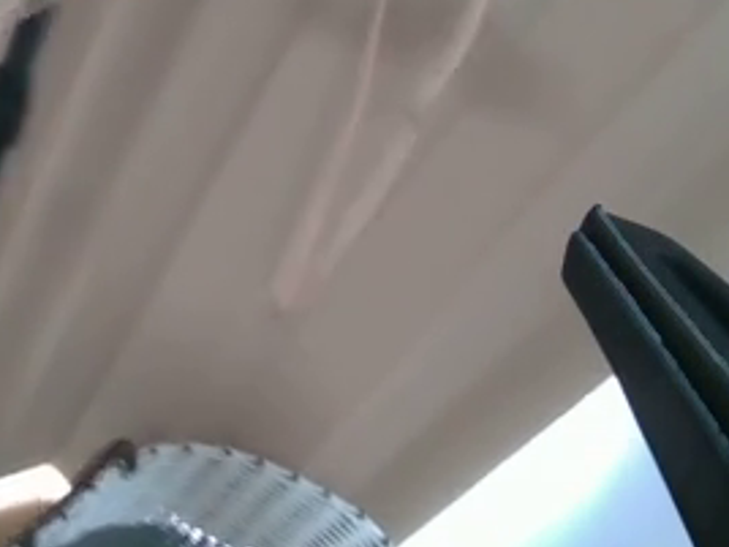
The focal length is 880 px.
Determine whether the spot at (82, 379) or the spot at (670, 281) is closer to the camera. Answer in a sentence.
The spot at (670, 281) is in front.
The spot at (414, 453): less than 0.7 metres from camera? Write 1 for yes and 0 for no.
0
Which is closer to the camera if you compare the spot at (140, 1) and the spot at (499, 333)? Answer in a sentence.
The spot at (140, 1) is closer.
